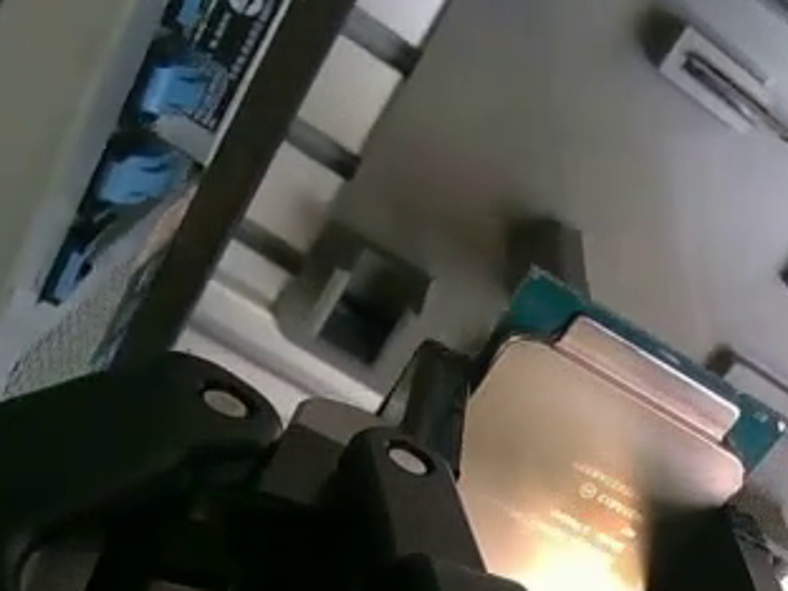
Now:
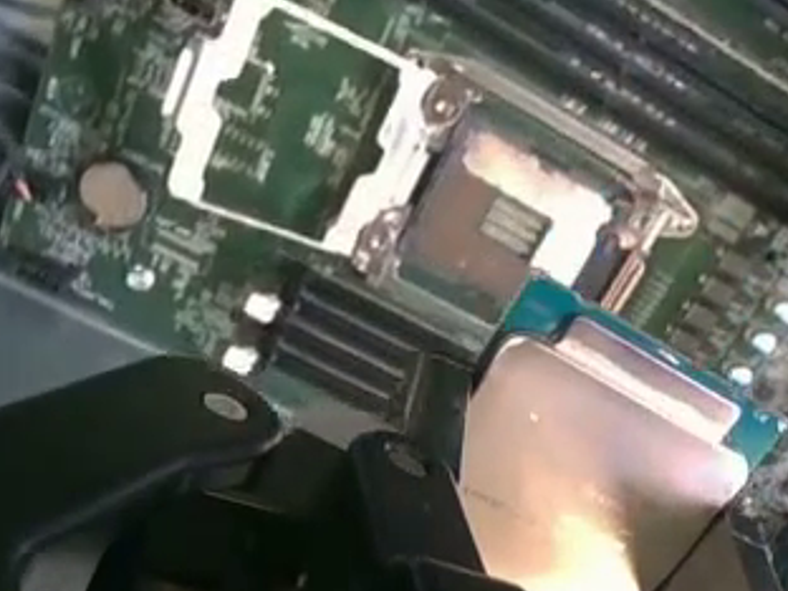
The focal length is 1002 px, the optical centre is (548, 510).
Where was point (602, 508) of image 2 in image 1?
moved
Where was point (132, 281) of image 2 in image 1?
out of view
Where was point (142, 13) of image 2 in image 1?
out of view
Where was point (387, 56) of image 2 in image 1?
out of view
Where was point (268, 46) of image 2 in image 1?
out of view
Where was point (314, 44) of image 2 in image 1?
out of view
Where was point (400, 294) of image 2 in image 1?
out of view
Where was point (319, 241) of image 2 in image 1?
out of view
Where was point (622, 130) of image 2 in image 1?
out of view
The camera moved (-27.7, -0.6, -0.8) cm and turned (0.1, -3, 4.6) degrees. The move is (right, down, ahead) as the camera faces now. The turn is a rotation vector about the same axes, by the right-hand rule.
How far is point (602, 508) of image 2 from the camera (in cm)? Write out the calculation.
Match in image 1: it moved, so can't triangulate
Depth ≈ 14.7 cm
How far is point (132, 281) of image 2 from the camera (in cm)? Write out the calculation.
Match in image 1: out of view, so can't triangulate
Depth ≈ 32.6 cm
